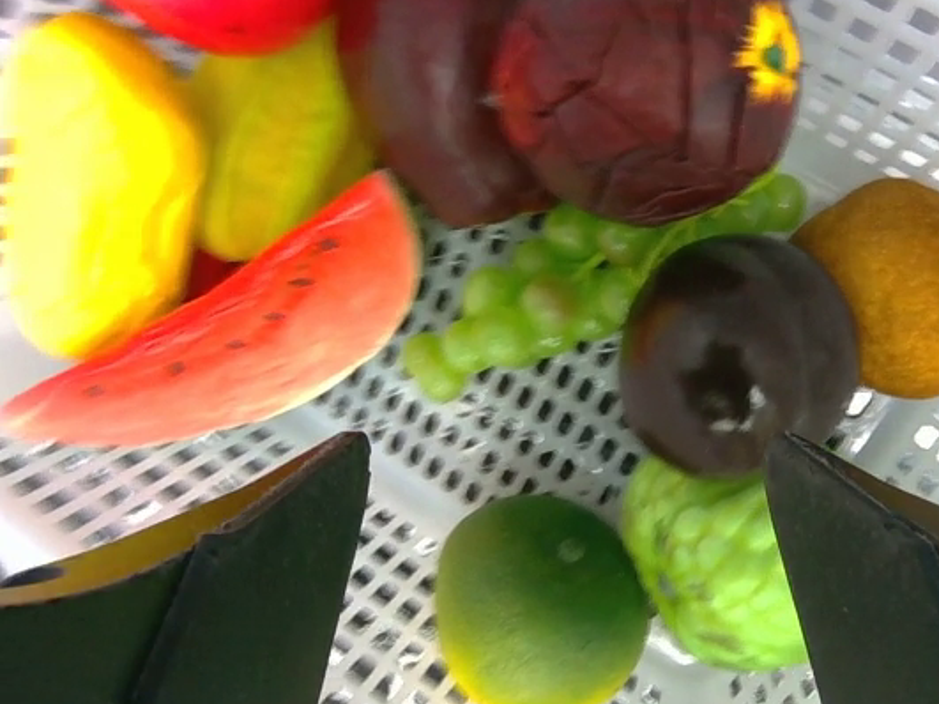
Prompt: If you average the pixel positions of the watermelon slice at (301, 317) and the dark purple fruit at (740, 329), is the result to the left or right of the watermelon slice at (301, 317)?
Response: right

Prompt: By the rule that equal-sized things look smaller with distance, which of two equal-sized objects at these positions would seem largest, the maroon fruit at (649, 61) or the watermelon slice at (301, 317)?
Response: the maroon fruit

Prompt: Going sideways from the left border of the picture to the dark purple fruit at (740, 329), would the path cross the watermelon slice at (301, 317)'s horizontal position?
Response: yes

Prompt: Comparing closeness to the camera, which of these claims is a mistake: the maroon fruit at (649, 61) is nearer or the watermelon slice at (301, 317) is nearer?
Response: the watermelon slice is nearer

